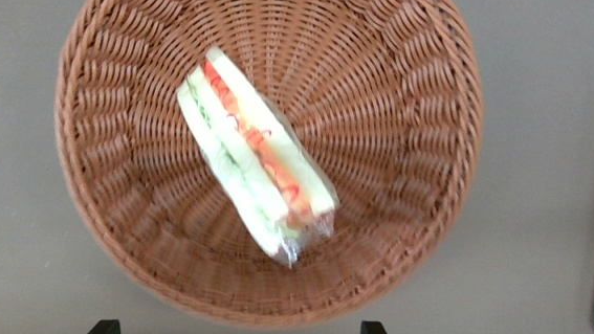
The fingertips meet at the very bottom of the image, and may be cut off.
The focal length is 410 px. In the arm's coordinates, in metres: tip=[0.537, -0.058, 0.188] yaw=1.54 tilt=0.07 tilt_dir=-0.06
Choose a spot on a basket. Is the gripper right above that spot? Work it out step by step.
Basket: pixel (136, 35)
Spot straight below the gripper: (259, 206)
Gap right in the picture ≈ -0.084 m
Gap up in the picture ≈ 0.134 m
Picture right, in the arm's axes = (cos(yaw), sin(yaw)) = (cos(1.54), sin(1.54)) = (0.031, 1.000)
Picture up, in the arm's axes = (-sin(yaw), cos(yaw)) = (-1.000, 0.031)
Move = gap right × picture right + gap up × picture up = -0.084 × (0.031, 1.000) + 0.134 × (-1.000, 0.031) = (-0.137, -0.080) m
New position = tip + move = (0.537, -0.058) + (-0.137, -0.080) = (0.400, -0.138) m
Length of the move = √((-0.137)² + (-0.080)²) = 0.159 m
Lined up (within 0.02 m)? 0.159 ≥ 0.02, so no
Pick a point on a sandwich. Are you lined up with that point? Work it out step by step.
Sandwich: pixel (256, 155)
Spot straight below the gripper: (259, 206)
Gap right in the picture ≈ 0.002 m
Gap up in the picture ≈ 0.057 m
Picture right, in the arm's axes = (cos(yaw), sin(yaw)) = (cos(1.54), sin(1.54)) = (0.031, 1.000)
Picture up, in the arm's axes = (-sin(yaw), cos(yaw)) = (-1.000, 0.031)
Move = gap right × picture right + gap up × picture up = 0.002 × (0.031, 1.000) + 0.057 × (-1.000, 0.031) = (-0.057, 0.004) m
New position = tip + move = (0.537, -0.058) + (-0.057, 0.004) = (0.480, -0.054) m
Length of the move = √((-0.057)² + 0.004²) = 0.057 m
Lined up (within 0.02 m)? 0.057 ≥ 0.02, so no
